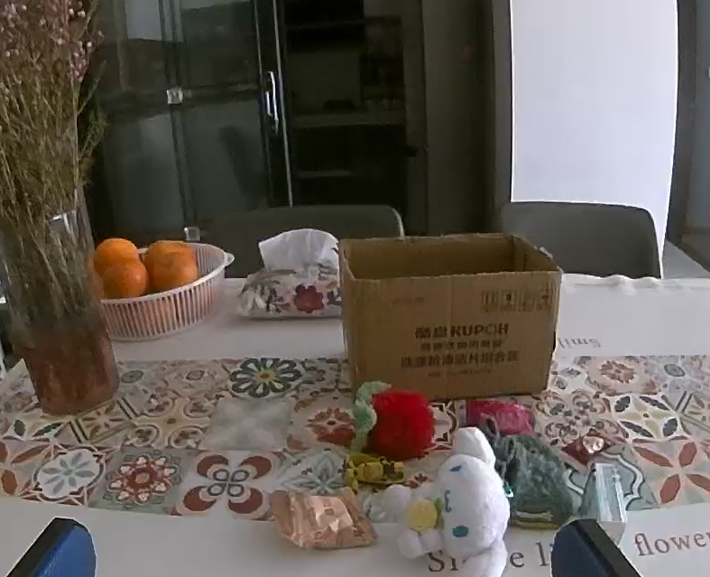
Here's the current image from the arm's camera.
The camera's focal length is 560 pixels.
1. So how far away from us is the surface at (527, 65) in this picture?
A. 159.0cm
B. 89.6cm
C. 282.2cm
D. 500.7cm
A
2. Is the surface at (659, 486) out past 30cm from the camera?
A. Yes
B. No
A
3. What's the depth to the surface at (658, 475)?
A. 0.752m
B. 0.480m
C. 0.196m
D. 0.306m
B
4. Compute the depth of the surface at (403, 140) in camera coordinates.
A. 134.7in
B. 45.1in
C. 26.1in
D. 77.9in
D
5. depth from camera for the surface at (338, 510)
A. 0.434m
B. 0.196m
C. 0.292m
A
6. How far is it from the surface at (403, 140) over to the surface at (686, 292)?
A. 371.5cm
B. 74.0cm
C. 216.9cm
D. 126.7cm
D
